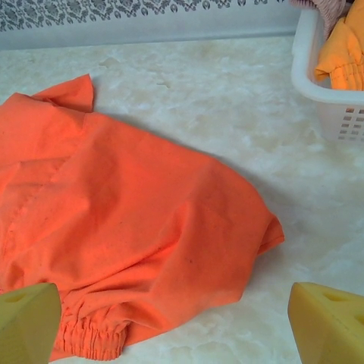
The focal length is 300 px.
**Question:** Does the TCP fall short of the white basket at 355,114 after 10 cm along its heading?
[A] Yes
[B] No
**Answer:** A

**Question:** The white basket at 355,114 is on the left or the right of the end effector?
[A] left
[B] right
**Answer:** B

